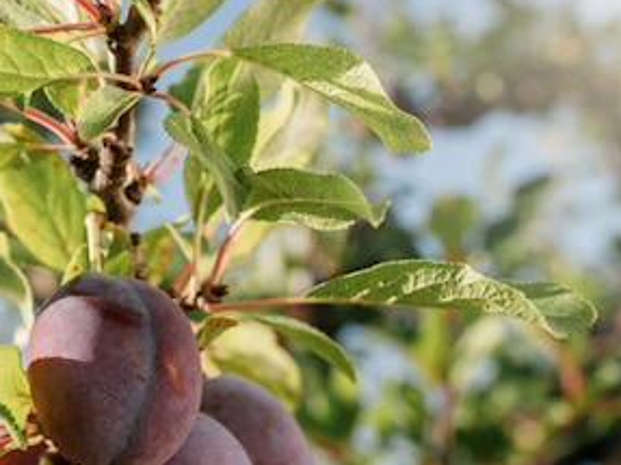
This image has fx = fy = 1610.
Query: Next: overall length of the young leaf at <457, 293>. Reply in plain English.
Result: Estimated 62 millimetres.
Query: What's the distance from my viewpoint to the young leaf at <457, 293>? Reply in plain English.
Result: Roughly 348 millimetres.
